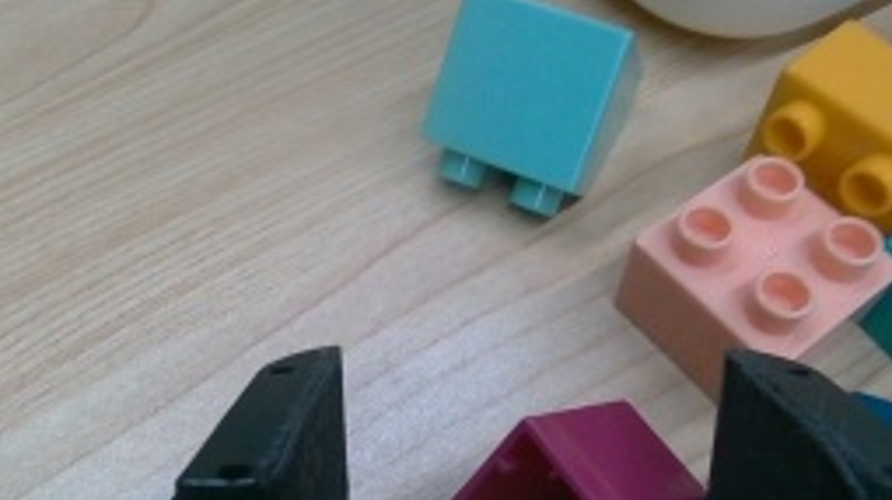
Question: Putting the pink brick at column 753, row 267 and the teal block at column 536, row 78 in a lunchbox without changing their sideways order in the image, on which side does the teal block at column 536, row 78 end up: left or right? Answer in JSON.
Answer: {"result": "left"}

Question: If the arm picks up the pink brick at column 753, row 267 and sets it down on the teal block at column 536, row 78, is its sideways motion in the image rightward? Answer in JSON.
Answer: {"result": "no"}

